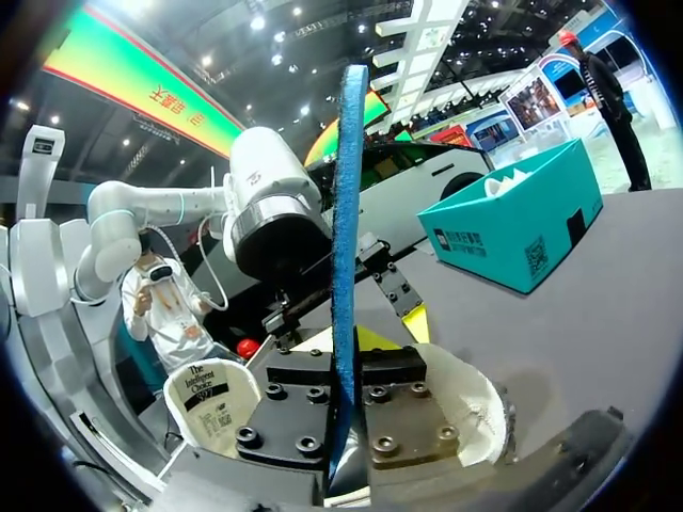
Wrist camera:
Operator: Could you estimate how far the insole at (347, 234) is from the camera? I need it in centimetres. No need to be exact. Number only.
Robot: 7
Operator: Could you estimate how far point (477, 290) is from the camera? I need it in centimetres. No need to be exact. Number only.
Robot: 33
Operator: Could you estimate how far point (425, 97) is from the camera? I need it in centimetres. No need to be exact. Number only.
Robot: 615
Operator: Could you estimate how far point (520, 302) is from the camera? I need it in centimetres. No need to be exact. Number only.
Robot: 23
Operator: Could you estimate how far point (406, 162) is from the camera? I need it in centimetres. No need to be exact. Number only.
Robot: 249
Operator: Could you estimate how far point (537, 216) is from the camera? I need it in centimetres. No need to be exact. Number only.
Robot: 22
